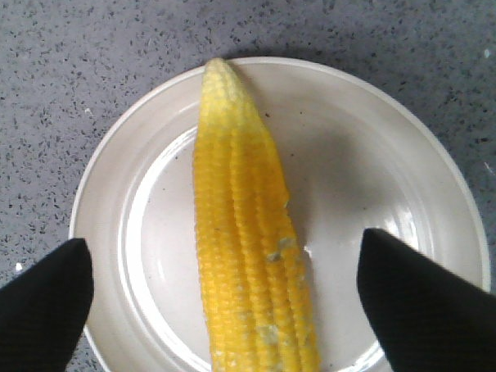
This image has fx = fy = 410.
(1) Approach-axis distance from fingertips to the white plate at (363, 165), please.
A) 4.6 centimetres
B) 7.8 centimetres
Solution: B)
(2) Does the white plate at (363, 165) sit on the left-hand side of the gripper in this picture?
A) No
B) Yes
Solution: A)
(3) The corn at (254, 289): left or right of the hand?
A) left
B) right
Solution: B)
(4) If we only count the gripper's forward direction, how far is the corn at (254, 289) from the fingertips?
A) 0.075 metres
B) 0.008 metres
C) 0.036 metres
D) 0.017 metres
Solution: C)
